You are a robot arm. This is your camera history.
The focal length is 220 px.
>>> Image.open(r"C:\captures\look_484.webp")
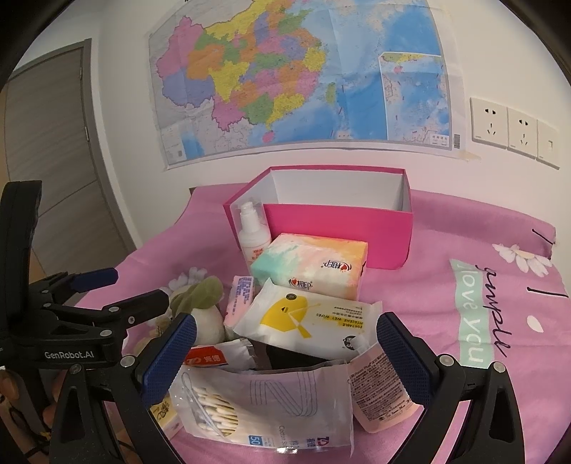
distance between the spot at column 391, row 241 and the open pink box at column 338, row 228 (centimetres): 7.0
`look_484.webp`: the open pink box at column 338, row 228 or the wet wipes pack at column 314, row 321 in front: wet wipes pack
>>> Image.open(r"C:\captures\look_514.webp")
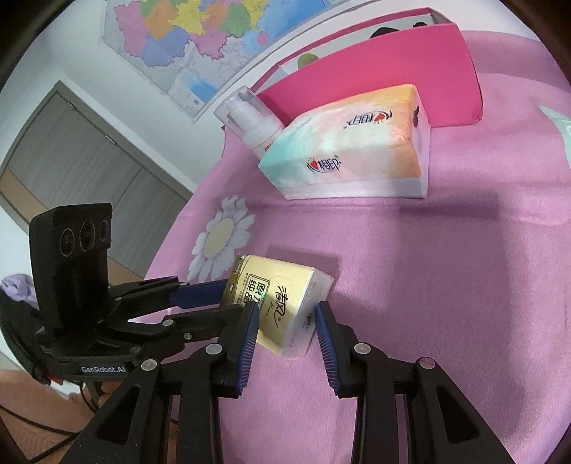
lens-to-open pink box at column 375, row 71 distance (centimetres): 12.1
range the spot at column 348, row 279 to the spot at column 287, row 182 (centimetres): 9.3
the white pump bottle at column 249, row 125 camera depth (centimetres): 18.1
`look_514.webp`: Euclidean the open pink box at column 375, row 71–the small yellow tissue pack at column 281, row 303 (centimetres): 18.5
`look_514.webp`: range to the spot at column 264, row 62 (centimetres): 34.3
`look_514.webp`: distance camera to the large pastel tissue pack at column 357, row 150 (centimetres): 11.2
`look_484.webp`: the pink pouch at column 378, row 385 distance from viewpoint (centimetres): 12.2
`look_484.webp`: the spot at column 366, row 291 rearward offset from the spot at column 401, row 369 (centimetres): 17.9
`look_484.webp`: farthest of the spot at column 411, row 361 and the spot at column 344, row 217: spot at column 344, row 217
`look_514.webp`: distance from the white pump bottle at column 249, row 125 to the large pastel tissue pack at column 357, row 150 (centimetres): 11.7
